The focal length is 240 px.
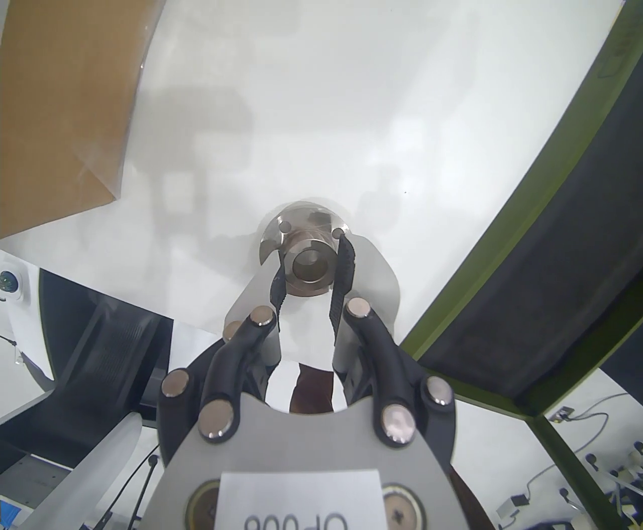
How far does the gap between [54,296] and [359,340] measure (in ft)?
2.443

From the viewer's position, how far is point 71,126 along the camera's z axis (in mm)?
96

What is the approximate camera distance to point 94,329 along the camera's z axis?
575mm

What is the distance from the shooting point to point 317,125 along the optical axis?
12.6cm

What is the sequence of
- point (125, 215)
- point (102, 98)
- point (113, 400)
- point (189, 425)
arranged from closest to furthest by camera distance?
point (189, 425)
point (102, 98)
point (125, 215)
point (113, 400)

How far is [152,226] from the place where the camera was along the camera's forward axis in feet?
0.505

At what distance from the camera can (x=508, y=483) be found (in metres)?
1.548

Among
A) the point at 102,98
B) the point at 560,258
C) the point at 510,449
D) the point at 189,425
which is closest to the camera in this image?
the point at 189,425

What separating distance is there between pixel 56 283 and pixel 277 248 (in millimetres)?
674

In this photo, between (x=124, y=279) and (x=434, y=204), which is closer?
(x=434, y=204)

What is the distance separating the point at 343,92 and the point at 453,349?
48.0 cm

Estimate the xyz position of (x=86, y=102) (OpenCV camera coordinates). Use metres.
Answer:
(-0.097, -0.069, 0.098)

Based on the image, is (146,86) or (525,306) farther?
(525,306)

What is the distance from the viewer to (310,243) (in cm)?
12.5

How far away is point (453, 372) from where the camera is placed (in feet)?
1.512

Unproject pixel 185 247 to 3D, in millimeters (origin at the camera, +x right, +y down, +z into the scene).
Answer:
(-81, -8, 158)

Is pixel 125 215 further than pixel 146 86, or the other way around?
pixel 125 215

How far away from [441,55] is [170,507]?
0.618ft

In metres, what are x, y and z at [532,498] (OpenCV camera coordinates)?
(1.819, 1.917, 1.654)

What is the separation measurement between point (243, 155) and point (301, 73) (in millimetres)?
52

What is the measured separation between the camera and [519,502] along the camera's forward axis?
63.88 inches

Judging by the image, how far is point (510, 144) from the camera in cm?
12.3

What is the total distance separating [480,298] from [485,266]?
99 mm
